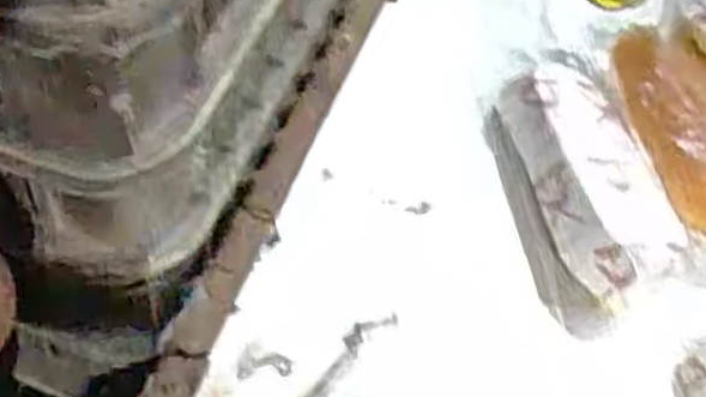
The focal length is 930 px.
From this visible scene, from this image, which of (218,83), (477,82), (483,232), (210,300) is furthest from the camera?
(477,82)

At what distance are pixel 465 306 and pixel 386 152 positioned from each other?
103 mm

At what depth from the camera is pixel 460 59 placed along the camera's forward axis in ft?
1.981

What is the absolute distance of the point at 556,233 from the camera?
0.513m

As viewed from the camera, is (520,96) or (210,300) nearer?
(210,300)

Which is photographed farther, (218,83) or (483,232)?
(483,232)

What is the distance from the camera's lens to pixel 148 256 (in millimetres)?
430

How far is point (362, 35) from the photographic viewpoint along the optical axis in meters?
0.614

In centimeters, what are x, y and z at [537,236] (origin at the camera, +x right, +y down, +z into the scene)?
(9.9, 2.0, 52.4)

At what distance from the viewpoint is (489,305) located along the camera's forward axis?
0.506 m

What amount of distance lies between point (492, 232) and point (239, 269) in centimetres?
14.2

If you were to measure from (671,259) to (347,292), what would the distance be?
16.4cm

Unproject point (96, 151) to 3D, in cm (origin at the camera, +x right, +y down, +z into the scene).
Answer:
(-10.0, -1.8, 35.5)

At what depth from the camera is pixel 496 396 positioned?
48.0 centimetres

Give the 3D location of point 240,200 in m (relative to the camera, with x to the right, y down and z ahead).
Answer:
(-0.061, 0.001, 0.504)

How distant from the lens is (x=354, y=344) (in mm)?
490

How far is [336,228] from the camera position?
0.525 m

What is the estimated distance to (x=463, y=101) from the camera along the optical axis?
1.927ft

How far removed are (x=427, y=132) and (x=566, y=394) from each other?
0.167 m

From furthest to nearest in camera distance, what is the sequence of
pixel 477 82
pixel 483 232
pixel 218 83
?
pixel 477 82 → pixel 483 232 → pixel 218 83

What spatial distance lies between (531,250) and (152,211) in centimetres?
21.1

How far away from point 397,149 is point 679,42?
0.175 metres
